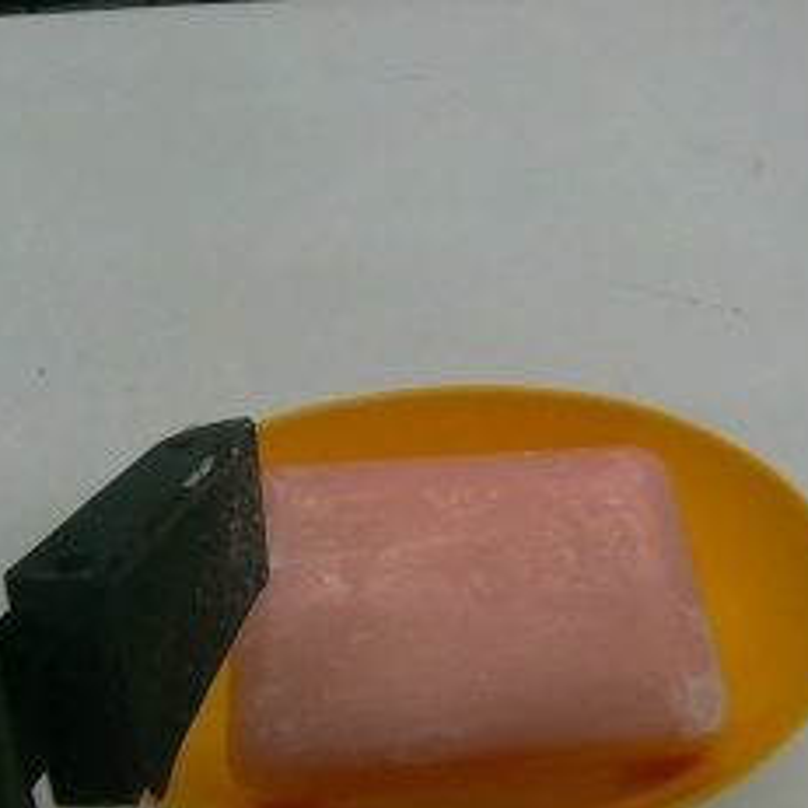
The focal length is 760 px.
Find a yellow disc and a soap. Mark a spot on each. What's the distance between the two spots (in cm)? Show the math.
Yellow disc: at (764, 543), depth ~ 13.9 cm
Soap: at (473, 631), depth ~ 11.7 cm
Gap across the image ~ 5.4 cm
Depth gap = 13.9 - 11.7 = 2.2 cm
Straight-line distance = sqrt(gap across the image**2 + depth gap**2) = sqrt(5.4**2 + 2.2**2) = 5.8 cm
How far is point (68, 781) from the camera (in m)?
0.067
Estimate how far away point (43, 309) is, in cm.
20.9
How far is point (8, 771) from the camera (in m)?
0.049
